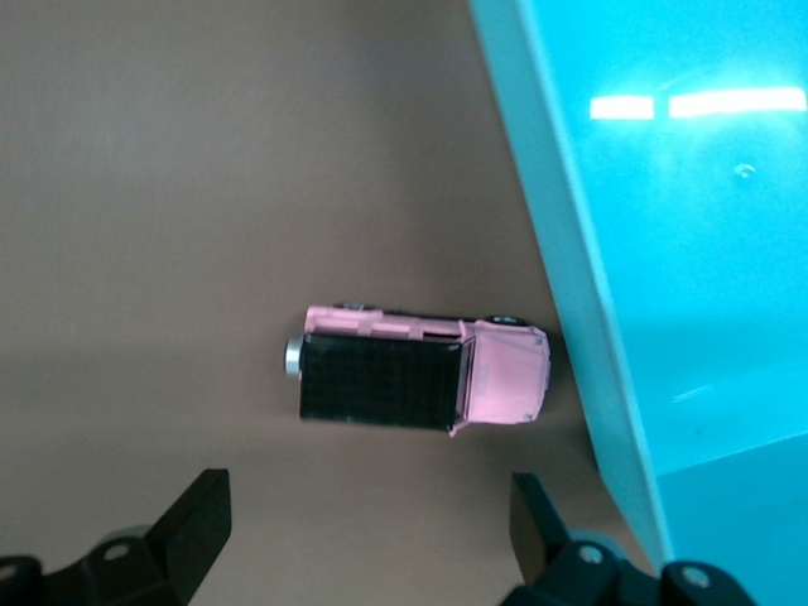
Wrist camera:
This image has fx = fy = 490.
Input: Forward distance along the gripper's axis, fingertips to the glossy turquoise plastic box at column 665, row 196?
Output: About 0.101 metres
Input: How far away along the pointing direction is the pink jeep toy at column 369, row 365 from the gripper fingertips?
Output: About 0.066 metres
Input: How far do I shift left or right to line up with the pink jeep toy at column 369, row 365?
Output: Left: 0.006 metres
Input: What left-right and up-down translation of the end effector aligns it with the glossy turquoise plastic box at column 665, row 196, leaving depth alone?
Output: Right: 0.147 metres; up: 0.105 metres
